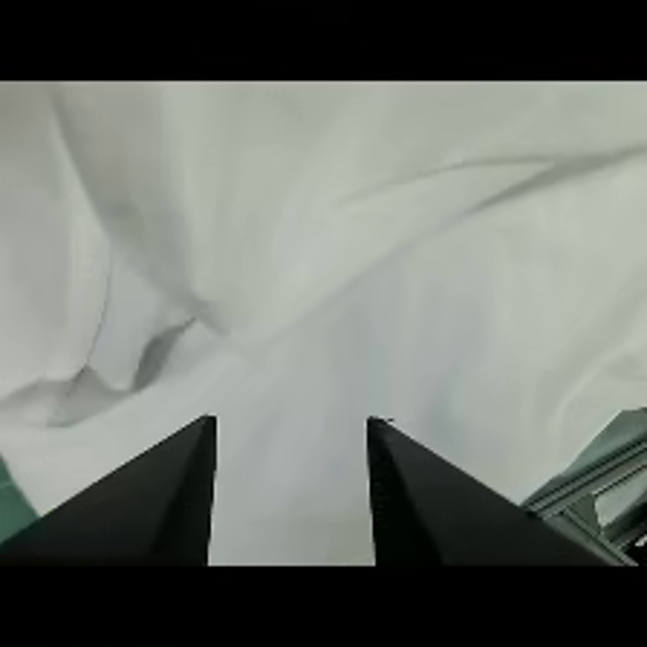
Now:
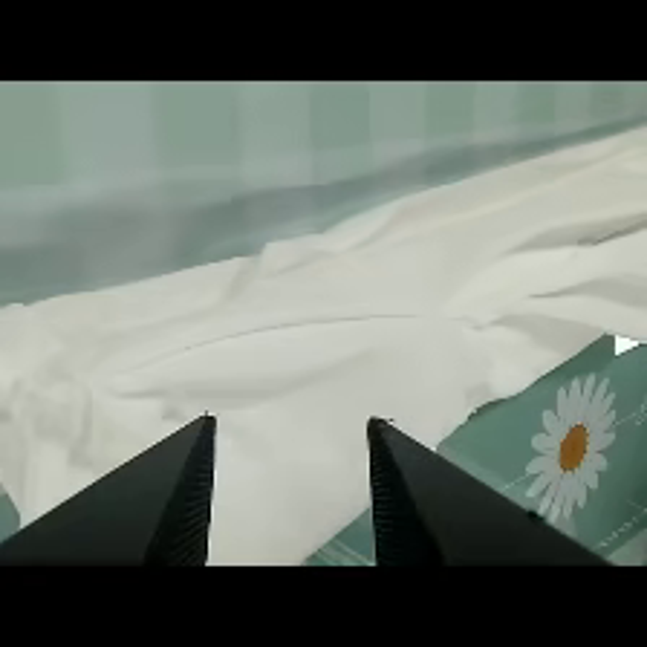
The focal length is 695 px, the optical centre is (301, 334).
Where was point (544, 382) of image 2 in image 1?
out of view
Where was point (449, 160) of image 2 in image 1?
out of view
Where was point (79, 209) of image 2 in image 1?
out of view
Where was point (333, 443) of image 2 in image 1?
[451, 146]
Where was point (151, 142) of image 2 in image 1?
out of view
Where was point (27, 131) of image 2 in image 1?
out of view
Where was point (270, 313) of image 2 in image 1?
out of view
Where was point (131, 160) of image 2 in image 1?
out of view
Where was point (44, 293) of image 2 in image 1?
out of view
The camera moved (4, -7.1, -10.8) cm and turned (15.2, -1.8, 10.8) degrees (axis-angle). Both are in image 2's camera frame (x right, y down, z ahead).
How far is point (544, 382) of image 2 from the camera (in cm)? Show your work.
In image 1: out of view, so can't triangulate
Depth ≈ 49.7 cm
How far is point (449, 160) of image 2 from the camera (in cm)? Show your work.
In image 1: out of view, so can't triangulate
Depth ≈ 39.3 cm
